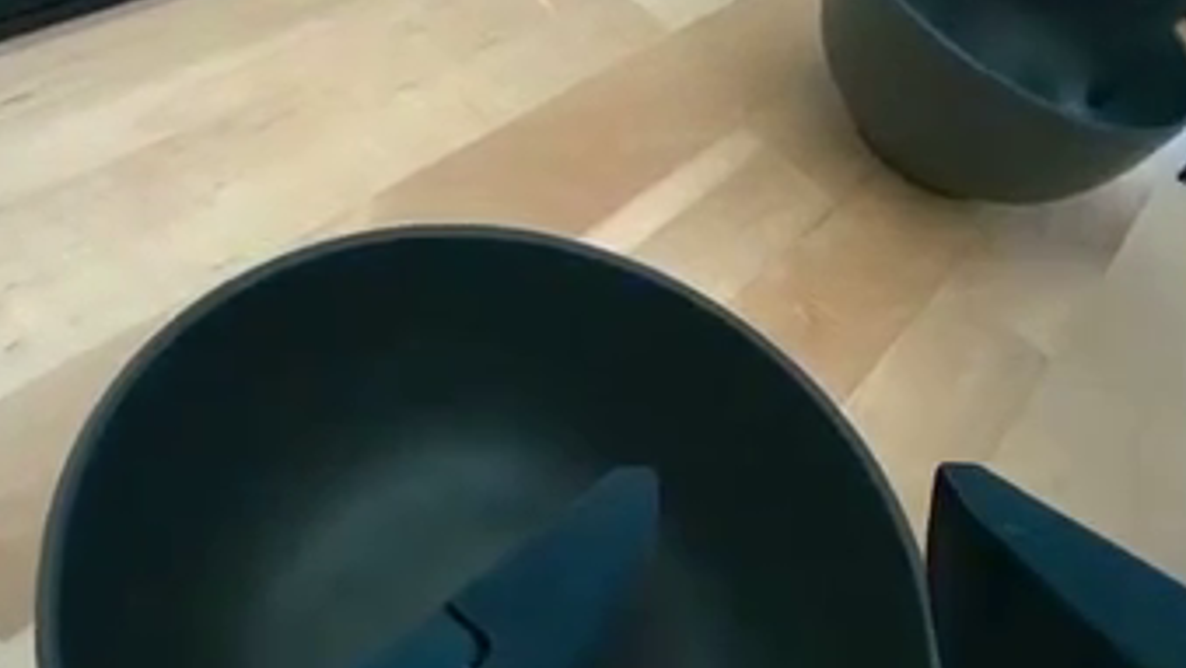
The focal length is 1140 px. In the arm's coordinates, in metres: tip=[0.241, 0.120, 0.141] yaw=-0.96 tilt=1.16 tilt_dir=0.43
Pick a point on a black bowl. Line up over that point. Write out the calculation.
Black bowl: at (1016, 96)
Where the gripper would land: below the picture
Error right in the picture ≈ 0.135 m
Error up in the picture ≈ 0.247 m
Picture right, in the arm's axes = (cos(yaw), sin(yaw)) = (cos(-0.96), sin(-0.96)) = (0.574, -0.819)
Picture up, in the arm's axes = (-sin(yaw), cos(yaw)) = (0.819, 0.574)
Move = error right × picture right + error up × picture up = 0.135 × (0.574, -0.819) + 0.247 × (0.819, 0.574) = (0.280, 0.031) m
Target = tip + move = (0.241, 0.120) + (0.280, 0.031) = (0.521, 0.151) m
Distance to move = √(0.280² + 0.031²) = 0.282 m
Lined up already (within 0.02 m)? 0.282 ≥ 0.02, so no
